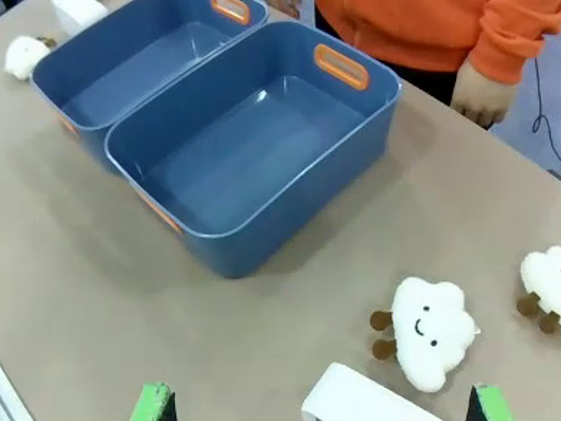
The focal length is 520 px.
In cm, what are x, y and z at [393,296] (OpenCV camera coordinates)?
(11.1, 8.4, 49.9)

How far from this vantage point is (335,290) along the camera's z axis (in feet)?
1.669

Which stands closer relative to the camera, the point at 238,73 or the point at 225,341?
the point at 225,341

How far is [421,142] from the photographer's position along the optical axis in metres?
0.604

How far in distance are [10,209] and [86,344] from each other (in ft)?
0.762

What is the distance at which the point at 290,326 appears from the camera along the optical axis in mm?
491

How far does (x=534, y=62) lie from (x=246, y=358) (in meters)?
1.986

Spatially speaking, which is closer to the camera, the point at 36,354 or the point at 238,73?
the point at 36,354

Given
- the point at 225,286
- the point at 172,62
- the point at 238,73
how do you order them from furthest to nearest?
the point at 172,62
the point at 238,73
the point at 225,286

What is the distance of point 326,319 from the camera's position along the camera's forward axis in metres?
0.493

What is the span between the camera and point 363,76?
58.0 cm

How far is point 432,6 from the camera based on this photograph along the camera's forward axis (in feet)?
2.037

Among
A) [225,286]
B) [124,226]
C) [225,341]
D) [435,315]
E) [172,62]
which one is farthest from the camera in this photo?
[172,62]

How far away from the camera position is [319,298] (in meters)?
0.505

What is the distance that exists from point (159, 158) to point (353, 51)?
0.838 ft

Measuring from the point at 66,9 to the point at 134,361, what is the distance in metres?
0.568

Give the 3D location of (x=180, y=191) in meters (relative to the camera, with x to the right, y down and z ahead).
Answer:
(-0.114, -0.022, 0.585)

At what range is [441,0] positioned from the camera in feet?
2.002

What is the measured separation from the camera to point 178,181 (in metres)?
0.594

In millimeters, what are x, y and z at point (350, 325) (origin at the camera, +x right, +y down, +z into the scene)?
(67, 109, 487)

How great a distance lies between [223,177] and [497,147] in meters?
0.328

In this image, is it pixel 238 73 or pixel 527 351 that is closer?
pixel 527 351

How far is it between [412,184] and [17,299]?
0.466 m
